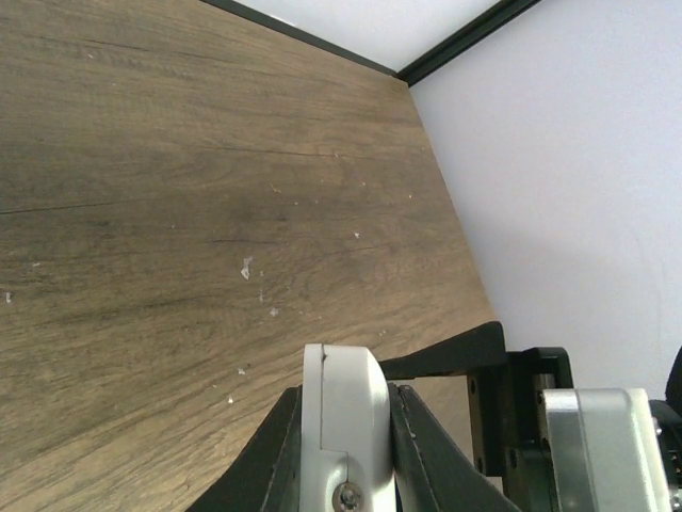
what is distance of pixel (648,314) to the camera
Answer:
approx. 64.9 cm
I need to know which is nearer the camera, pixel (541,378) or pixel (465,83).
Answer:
pixel (541,378)
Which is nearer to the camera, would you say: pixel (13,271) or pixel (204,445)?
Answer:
pixel (13,271)
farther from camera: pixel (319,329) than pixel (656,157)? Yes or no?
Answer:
no
